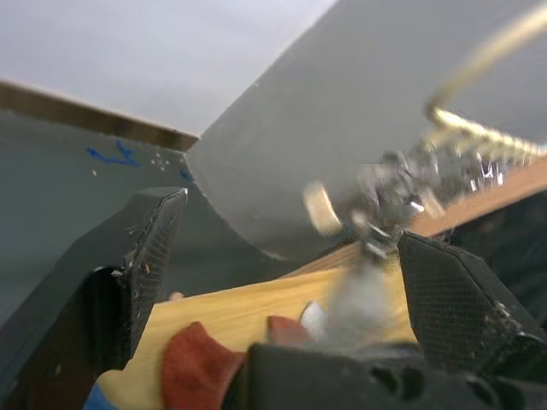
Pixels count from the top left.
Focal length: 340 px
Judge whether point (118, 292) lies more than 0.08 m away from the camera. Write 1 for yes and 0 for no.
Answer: 0
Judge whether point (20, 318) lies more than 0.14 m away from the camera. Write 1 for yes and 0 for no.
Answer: 0
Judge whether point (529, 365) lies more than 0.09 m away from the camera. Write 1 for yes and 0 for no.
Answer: 0
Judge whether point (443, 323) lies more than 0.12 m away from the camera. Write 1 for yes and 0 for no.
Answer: 0
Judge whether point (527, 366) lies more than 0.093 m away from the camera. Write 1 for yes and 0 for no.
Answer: 0
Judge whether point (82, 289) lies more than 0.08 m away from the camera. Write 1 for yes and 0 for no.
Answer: 0
